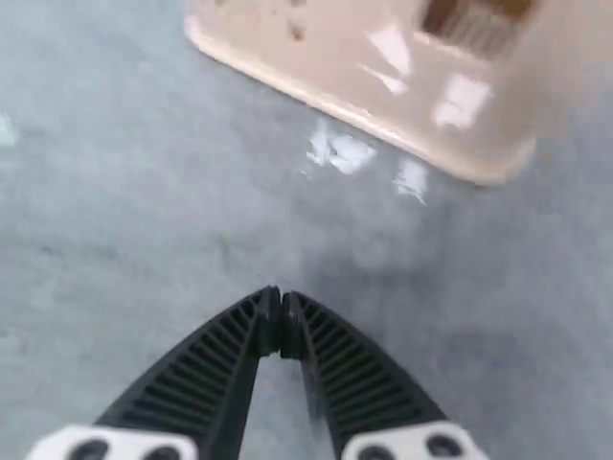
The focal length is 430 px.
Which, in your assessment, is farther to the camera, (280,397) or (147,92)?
(147,92)

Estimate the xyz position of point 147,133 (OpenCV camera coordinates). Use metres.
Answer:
(-0.067, -0.038, 0.172)

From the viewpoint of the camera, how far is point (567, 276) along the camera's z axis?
15.2 cm

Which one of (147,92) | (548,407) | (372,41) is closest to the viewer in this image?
(372,41)

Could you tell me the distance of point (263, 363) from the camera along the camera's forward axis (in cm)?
14.8

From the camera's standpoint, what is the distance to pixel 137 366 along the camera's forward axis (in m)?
0.150

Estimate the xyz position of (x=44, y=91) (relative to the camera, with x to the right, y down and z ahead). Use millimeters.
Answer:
(-112, -57, 178)

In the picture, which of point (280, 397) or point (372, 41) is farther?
point (280, 397)

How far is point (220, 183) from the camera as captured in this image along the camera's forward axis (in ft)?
0.543

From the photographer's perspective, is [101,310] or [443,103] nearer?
[443,103]

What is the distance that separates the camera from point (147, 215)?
163 millimetres

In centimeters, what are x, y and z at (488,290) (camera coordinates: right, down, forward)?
(6.0, 2.1, 15.2)

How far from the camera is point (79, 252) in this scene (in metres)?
0.161

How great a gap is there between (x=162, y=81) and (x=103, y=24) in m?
0.040

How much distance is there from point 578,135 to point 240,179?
0.425ft

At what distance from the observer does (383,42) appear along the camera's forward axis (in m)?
0.118

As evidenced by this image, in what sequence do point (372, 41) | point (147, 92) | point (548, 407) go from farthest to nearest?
point (147, 92) > point (548, 407) > point (372, 41)

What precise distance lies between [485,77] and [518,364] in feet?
0.309

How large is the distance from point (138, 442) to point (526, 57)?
0.112 meters

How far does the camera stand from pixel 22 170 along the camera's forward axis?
6.68 inches

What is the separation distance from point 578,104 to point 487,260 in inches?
2.88

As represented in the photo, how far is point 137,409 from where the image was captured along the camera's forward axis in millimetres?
82

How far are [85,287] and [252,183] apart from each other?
71 millimetres
